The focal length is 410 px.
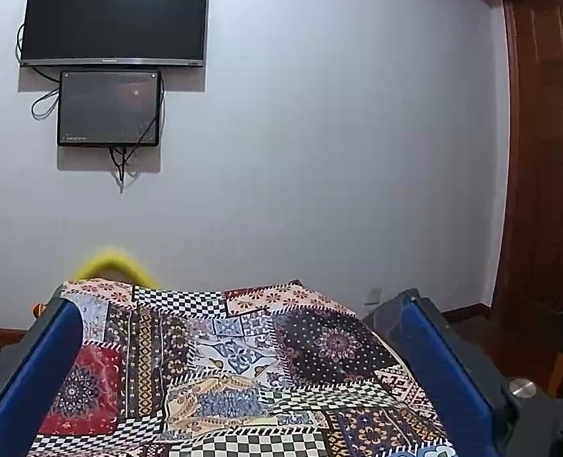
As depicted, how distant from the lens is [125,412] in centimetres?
63.5

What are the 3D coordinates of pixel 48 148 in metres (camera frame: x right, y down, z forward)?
(-0.895, -0.297, 1.347)

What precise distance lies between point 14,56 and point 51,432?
4.557 feet

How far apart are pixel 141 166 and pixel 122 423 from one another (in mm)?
1089

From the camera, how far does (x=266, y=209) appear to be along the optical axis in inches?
66.47

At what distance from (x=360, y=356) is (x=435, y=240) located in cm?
135.3

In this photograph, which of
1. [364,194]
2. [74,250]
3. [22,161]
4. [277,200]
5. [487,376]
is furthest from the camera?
[364,194]

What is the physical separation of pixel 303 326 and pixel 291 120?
0.980 meters

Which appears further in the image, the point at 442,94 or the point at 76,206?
the point at 442,94

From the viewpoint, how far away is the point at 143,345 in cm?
76.1

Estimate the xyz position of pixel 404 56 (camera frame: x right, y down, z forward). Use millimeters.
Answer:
(614, -812, 1767)

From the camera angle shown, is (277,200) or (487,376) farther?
(277,200)

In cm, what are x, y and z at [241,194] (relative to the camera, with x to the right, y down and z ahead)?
(-16.5, -13.9, 164.0)

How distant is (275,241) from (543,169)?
56.60 inches

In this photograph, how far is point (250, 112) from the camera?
158.4cm

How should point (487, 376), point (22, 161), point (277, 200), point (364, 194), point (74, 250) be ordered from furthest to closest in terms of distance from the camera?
point (364, 194)
point (277, 200)
point (74, 250)
point (22, 161)
point (487, 376)

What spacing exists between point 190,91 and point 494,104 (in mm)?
1691

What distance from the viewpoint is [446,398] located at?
0.095 metres

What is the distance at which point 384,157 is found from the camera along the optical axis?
5.990ft

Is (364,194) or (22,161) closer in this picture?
(22,161)

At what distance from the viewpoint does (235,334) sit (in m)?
0.926

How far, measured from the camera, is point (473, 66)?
1.920 m

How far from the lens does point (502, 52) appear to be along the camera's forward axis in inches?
75.87
